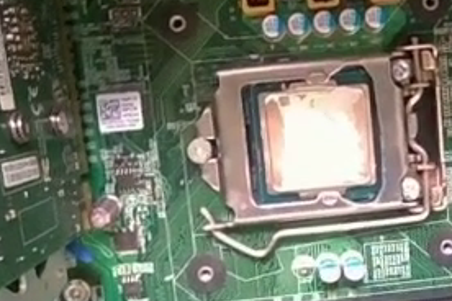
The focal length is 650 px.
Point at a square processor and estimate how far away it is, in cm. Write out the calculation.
Location: (316, 128)
Edge pixels: (265, 142), (372, 133)
Size in pixels = sqrt((372 - 265)^2 + (142 - 133)^2) = 107 px
Real size ≈ 3.2 cm
Depth = focal length * real size / size in pixels = 650 * 3.2 / 107 = 19.4 cm
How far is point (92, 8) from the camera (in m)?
0.188
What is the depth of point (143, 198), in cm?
19.4
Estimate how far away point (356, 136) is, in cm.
19.2
